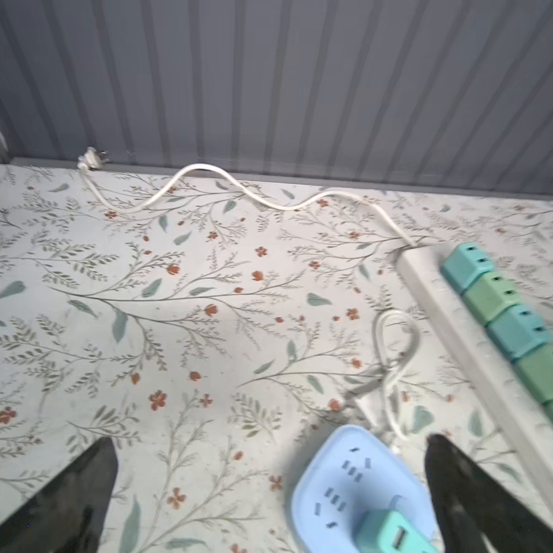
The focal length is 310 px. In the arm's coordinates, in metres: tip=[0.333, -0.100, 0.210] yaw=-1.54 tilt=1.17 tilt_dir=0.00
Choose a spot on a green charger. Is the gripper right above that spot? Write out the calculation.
Green charger: pixel (387, 532)
Going straight down, the gripper lands at: (250, 521)
Gap right in the picture ≈ 0.086 m
Gap up in the picture ≈ -0.011 m
Picture right, in the arm's axes = (cos(yaw), sin(yaw)) = (cos(-1.54), sin(-1.54)) = (0.031, -1.000)
Picture up, in the arm's axes = (-sin(yaw), cos(yaw)) = (1.000, 0.031)
Move = gap right × picture right + gap up × picture up = 0.086 × (0.031, -1.000) + (-0.011) × (1.000, 0.031) = (-0.008, -0.086) m
Target = tip + move = (0.333, -0.100) + (-0.008, -0.086) = (0.325, -0.186) m
Length of the move = √((-0.008)² + (-0.086)²) = 0.086 m
Lined up (within 0.02 m)? 0.086 ≥ 0.02, so no
